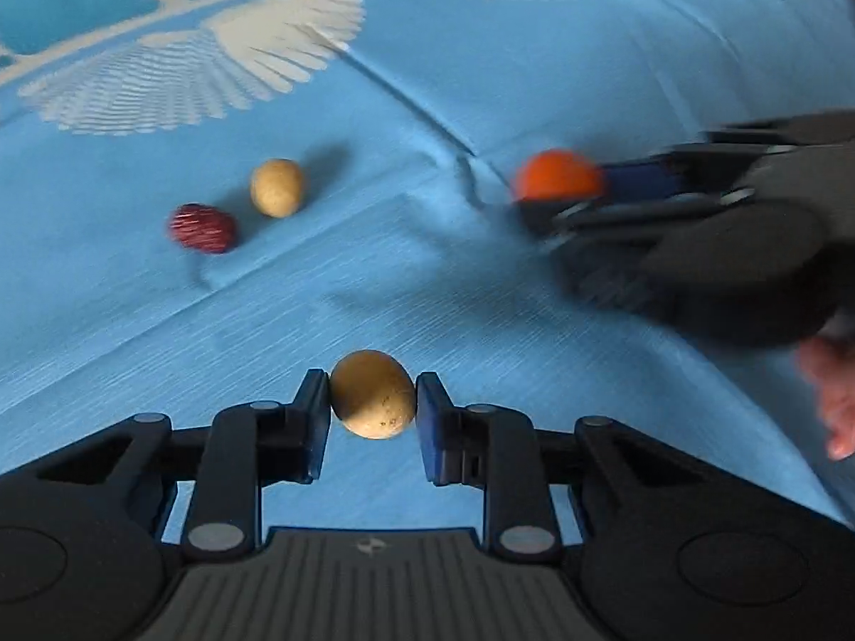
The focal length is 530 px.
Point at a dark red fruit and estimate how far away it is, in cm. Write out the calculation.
Position in the image: (203, 228)
Edge pixels: (197, 249), (210, 206)
Size in pixels = √((210 - 197)² + (249 - 206)²) = 45 px
Real size ≈ 2.0 cm
Depth = focal length · real size / size in pixels = 530 · 2.0 / 45 = 23.6 cm
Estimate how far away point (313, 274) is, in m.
0.22
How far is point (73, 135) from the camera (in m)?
0.29
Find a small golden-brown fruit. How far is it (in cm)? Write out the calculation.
Position in the image: (373, 391)
Edge pixels: (370, 350), (376, 438)
Size in pixels = √((376 - 370)² + (438 - 350)²) = 88 px
Real size ≈ 2.4 cm
Depth = focal length · real size / size in pixels = 530 · 2.4 / 88 = 14.5 cm
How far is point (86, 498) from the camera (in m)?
0.06
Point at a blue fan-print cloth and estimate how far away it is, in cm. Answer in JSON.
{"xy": [13, 302], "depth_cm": 21.3}
